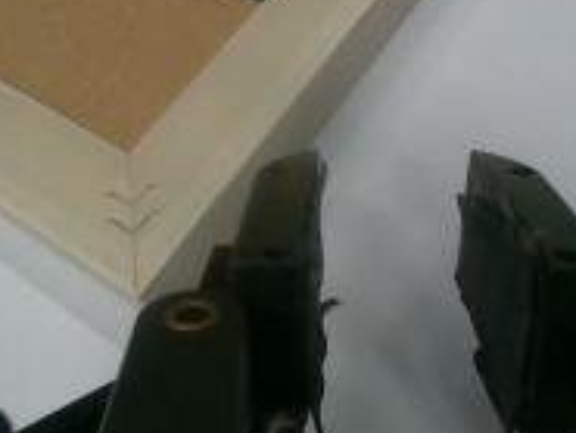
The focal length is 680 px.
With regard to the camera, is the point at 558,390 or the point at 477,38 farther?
the point at 477,38

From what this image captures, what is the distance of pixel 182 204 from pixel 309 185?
0.045m

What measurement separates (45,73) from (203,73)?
0.130 feet

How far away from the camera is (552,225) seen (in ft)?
0.258

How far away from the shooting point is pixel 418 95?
0.157 m

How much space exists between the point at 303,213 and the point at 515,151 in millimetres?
81

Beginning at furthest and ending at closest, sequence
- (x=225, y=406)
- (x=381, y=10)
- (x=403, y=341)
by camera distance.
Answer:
(x=381, y=10) → (x=403, y=341) → (x=225, y=406)

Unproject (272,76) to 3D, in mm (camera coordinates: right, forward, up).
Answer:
(-3, 142, 30)

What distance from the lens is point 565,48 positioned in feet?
0.517

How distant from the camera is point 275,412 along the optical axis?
0.253ft

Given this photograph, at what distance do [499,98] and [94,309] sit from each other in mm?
101

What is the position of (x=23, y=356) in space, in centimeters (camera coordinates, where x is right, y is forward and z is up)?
(-5.4, 14.3, -2.8)

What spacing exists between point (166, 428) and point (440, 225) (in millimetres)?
95

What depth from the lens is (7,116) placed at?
0.148 metres

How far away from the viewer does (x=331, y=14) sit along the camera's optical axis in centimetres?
14.7

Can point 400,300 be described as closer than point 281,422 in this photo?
No

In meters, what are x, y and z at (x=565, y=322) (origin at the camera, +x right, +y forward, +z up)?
(0.030, 0.072, -0.011)

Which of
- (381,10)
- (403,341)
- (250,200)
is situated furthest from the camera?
(381,10)

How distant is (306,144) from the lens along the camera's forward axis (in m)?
0.152

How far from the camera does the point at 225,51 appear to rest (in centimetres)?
14.7

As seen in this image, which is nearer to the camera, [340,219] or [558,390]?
[558,390]

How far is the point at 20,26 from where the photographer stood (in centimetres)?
16.5
